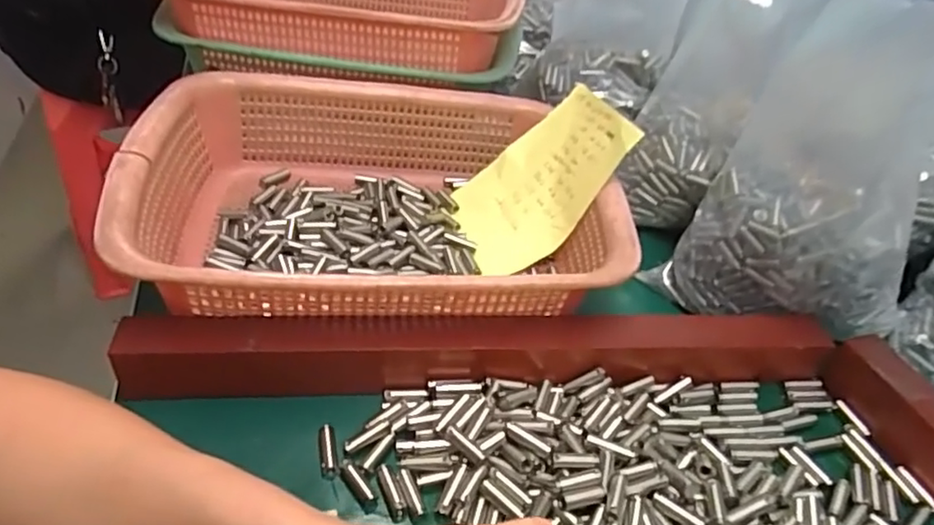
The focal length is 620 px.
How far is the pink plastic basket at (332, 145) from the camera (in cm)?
41.0
